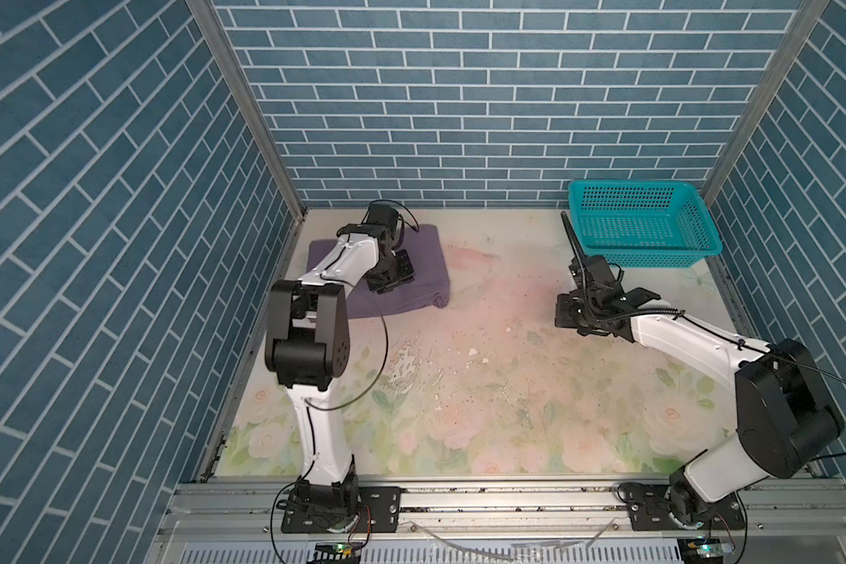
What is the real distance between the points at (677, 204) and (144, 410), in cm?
127.1
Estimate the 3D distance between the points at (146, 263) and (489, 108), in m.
0.75
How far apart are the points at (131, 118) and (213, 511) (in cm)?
69.5
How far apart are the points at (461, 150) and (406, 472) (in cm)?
75.7
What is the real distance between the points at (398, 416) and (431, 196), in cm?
62.6
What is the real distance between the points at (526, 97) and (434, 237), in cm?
43.8
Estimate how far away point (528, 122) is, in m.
1.05
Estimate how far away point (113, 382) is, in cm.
64.1
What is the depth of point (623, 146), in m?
1.11
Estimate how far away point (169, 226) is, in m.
0.76
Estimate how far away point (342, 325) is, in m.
0.56
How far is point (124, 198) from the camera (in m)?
0.66
